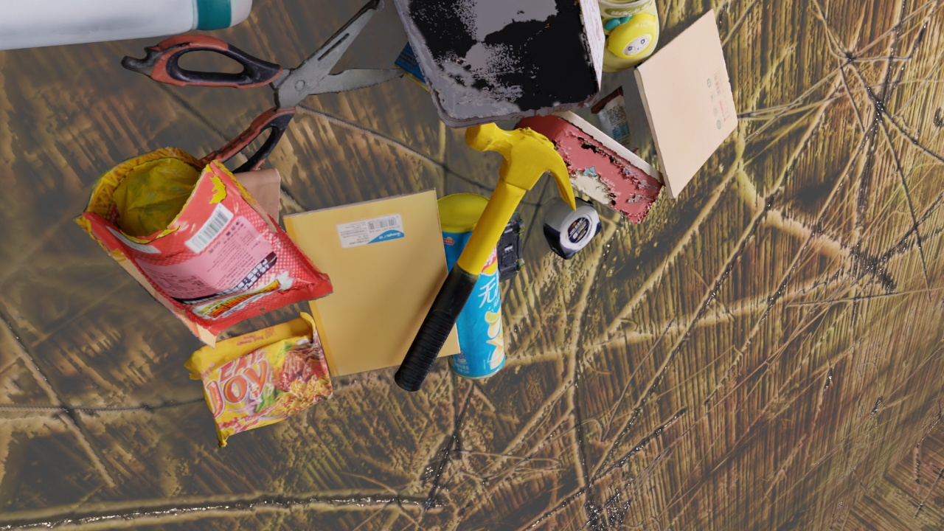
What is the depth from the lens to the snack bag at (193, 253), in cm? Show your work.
Edge pixels: (129, 159), (285, 306)
Real size across the view ≈ 17.4 cm
Apparent size = √((285 − 129)² + (306 − 159)²) = 214 px
Focal length ≈ 680 px
Depth = focal length × real size ÷ apparent size = 680 × 17.4 ÷ 214 = 55.3 cm
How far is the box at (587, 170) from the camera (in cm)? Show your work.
Edge pixels: (521, 119), (651, 207)
Real size across the view ≈ 16.9 cm
Apparent size = √((651 − 521)² + (207 − 119)²) = 157 px
Depth = focal length × real size ÷ apparent size = 680 × 16.9 ÷ 157 = 73.2 cm
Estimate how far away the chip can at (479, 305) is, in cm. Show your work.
Edge pixels: (464, 193), (480, 378)
Real size across the view ≈ 20.5 cm
Apparent size = √((480 − 464)² + (378 − 193)²) = 186 px
Depth = focal length × real size ÷ apparent size = 680 × 20.5 ÷ 186 = 74.9 cm
